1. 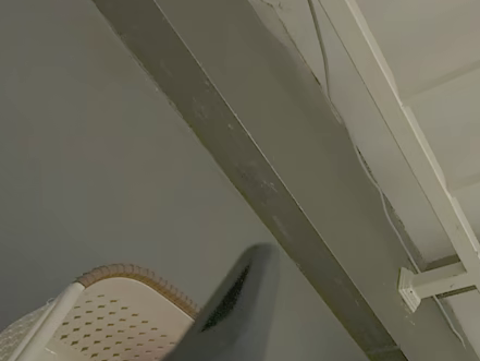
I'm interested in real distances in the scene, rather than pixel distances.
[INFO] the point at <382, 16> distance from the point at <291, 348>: 63.1 cm
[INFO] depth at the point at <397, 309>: 99.1 cm
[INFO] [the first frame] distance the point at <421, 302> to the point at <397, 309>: 13.8 cm
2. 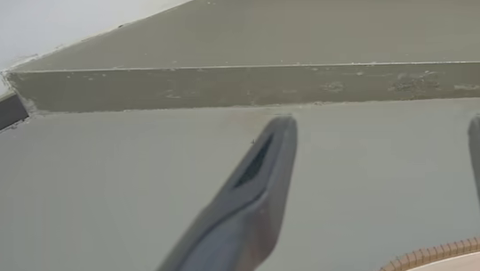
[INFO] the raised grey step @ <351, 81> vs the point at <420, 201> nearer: The point at <420, 201>
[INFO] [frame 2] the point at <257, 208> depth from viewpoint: 8.7 cm
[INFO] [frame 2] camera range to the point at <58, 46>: 70.8 cm
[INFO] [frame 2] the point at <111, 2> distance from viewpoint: 72.0 cm
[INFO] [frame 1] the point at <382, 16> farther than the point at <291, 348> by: 19.6 cm
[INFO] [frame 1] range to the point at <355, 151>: 107.9 cm
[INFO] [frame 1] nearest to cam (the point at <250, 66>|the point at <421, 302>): The point at <250, 66>
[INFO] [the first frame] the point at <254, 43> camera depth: 89.6 cm
